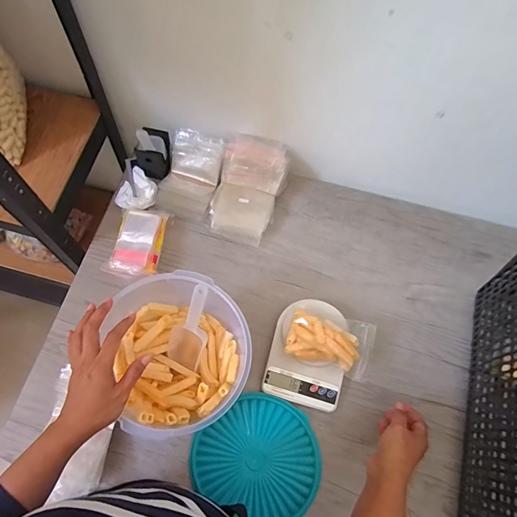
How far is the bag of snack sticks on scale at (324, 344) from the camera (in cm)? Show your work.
Opposite edges: (282, 327), (369, 354)
Real span ~ 15.1 cm
Span in pixels = sqrt((369 - 282)**2 + (354 - 327)**2) = 91 px
Focal length ~ 360 px
Distance = focal length * real span / span in pixels = 360 * 15.1 / 91 = 59.7 cm
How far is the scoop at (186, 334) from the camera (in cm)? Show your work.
Opposite edges: (206, 286), (178, 363)
Real span ~ 12.1 cm
Span in pixels = sqrt((206 - 178)**2 + (363 - 286)**2) = 82 px
Distance = focal length * real span / span in pixels = 360 * 12.1 / 82 = 53.1 cm
